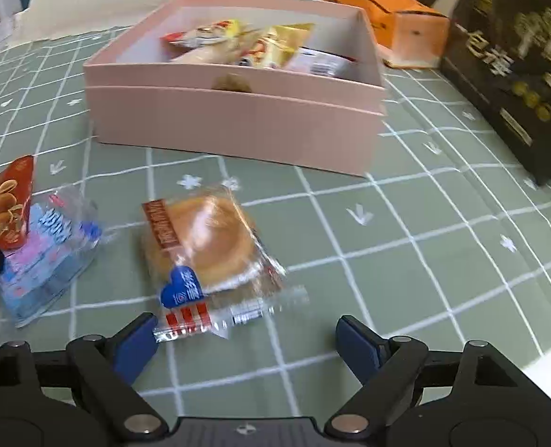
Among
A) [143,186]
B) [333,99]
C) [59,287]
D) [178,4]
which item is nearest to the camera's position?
[59,287]

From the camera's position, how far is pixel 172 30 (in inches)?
12.26

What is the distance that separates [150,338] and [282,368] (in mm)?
63

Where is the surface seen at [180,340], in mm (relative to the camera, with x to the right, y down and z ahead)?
(-43, 54, 151)

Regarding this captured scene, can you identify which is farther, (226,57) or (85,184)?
(226,57)

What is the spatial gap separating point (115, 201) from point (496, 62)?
0.371 meters

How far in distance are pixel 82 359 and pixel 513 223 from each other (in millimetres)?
266

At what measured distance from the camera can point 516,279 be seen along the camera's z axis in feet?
0.600

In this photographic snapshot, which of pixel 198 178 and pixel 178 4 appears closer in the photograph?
pixel 198 178

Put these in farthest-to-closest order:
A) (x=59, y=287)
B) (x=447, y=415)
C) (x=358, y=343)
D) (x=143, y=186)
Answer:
(x=143, y=186), (x=59, y=287), (x=358, y=343), (x=447, y=415)

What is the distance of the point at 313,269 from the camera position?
0.181m

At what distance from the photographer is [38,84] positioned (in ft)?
1.035

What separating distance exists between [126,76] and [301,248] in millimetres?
151

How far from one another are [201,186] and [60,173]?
0.109m

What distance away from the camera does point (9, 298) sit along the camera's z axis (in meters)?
0.131

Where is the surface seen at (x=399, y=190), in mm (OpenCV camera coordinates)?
(84, -23, 225)

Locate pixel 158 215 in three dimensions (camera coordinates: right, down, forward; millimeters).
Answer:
(-56, -4, 162)

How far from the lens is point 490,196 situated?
0.755ft

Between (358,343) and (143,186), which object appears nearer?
(358,343)

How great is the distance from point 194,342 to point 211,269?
36 millimetres

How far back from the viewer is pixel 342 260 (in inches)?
7.33

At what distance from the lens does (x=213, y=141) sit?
227 millimetres

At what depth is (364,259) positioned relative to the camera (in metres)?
0.187
